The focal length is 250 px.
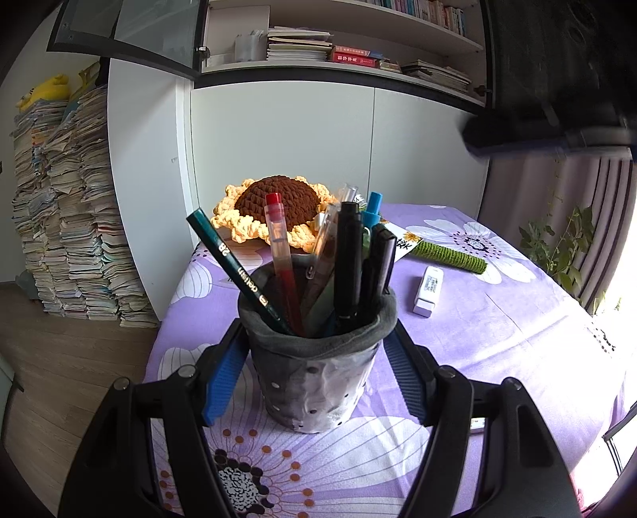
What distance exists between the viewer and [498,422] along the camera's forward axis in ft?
0.165

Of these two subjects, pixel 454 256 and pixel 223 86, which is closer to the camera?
pixel 454 256

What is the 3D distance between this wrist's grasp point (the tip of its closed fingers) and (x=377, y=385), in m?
0.082

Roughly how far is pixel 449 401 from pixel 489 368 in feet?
0.547

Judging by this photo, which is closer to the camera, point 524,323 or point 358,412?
point 358,412

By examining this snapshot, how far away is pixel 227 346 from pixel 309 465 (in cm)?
9.7

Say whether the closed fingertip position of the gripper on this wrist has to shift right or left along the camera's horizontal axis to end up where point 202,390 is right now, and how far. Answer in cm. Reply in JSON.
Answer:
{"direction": "left", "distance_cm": 4.0}

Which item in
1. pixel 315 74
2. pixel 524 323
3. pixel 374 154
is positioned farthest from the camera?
pixel 374 154

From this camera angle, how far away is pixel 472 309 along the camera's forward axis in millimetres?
240

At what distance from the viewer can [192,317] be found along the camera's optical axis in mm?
214

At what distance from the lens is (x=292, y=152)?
628 mm

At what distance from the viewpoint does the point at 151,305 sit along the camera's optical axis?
0.775 m

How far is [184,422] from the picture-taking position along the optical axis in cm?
5.1

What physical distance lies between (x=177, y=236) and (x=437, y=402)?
0.716 m

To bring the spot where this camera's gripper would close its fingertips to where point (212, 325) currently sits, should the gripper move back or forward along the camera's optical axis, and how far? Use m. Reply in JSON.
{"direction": "forward", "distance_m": 0.080}

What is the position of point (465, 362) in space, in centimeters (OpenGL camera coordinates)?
(13.0, -9.1, -17.7)

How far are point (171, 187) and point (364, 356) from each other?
25.61 inches

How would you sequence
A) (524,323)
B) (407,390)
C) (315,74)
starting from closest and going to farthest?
(407,390)
(524,323)
(315,74)

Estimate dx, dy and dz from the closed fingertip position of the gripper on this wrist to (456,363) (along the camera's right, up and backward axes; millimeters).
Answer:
(120, -56, -46)

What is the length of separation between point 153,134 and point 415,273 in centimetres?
66.2

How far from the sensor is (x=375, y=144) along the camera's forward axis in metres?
0.659

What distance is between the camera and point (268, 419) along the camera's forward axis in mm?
137

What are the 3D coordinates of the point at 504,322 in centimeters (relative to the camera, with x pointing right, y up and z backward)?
(21.1, -7.1, -21.4)

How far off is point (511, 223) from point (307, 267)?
0.980 metres

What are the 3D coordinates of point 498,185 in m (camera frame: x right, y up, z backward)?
(0.733, 0.309, -0.771)

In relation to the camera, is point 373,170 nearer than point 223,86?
No

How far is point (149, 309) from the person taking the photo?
0.780 metres
